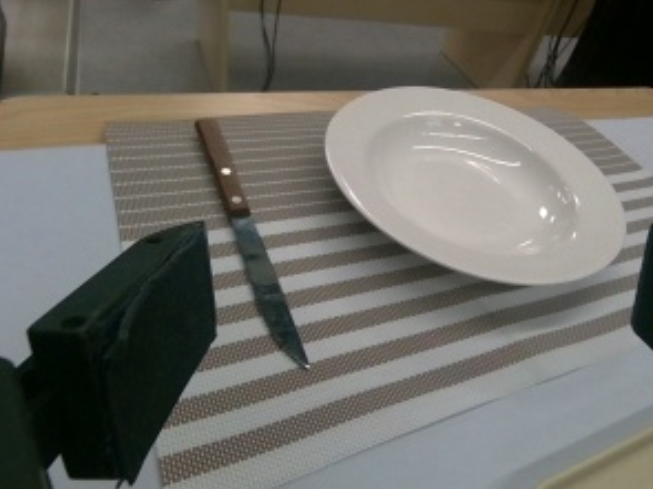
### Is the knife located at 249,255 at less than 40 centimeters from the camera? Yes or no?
Yes.

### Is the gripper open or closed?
Open.

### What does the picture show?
A wooden-handled knife and a white plate on a striped placemat, seen between dark gripper fingers.

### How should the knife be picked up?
By its handle, avoiding the blade.

